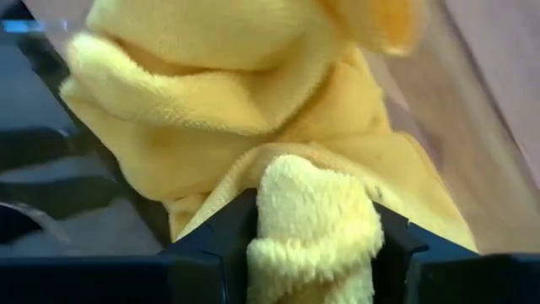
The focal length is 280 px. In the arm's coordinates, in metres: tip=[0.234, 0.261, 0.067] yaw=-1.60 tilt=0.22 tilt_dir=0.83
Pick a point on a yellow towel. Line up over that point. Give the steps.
Yellow towel: pixel (308, 224)
Spot straight below the gripper: (300, 199)
Error right in the image ≈ 0.005 m
Error up in the image ≈ 0.007 m, after correcting for the viewing angle (in raw pixels, the point is below the landing spot)
Image right, in the arm's axes = (cos(yaw), sin(yaw)) = (cos(-1.60), sin(-1.60)) = (-0.029, -1.000)
Image up, in the arm's axes = (-sin(yaw), cos(yaw)) = (1.000, -0.029)
Move = error right × image right + error up × image up = 0.005 × (-0.029, -1.000) + 0.007 × (1.000, -0.029) = (0.007, -0.005) m
Goal = tip + move = (0.234, 0.261) + (0.007, -0.005) = (0.241, 0.256) m
Distance to move = √(0.007² + (-0.005)²) = 0.009 m
Lined up already (within 0.02 m)? 0.009 < 0.02, so yes
